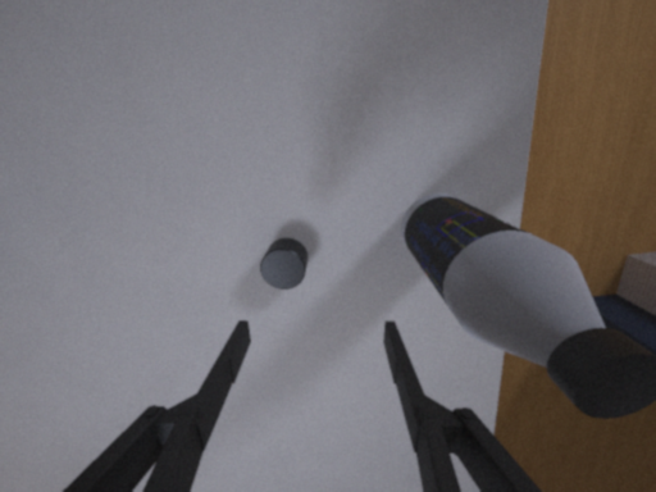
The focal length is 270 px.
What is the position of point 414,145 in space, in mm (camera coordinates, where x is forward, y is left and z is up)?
(233, -75, 87)

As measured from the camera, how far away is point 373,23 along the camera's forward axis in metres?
0.202

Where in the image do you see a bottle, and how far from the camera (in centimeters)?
(528,304), 11.5 centimeters

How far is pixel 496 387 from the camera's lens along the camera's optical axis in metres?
0.337

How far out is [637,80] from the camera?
2.575 feet

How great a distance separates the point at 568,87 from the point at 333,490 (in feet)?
3.828

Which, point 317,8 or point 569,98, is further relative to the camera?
point 569,98

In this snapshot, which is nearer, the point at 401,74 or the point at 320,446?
the point at 401,74

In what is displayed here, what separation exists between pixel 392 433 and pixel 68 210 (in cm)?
46.5

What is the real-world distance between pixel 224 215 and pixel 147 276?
11.3 centimetres

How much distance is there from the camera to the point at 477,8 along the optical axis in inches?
7.78

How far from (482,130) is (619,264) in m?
1.246

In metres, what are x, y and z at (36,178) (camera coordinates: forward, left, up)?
(0.249, 0.271, 0.062)

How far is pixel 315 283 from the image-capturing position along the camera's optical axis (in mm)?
286

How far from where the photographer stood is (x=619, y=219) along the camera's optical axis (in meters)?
0.940

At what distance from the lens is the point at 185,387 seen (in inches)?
13.62

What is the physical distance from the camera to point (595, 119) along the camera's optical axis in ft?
2.708

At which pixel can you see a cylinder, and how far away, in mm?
(285, 264), 244 mm

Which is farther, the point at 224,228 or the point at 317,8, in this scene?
the point at 224,228
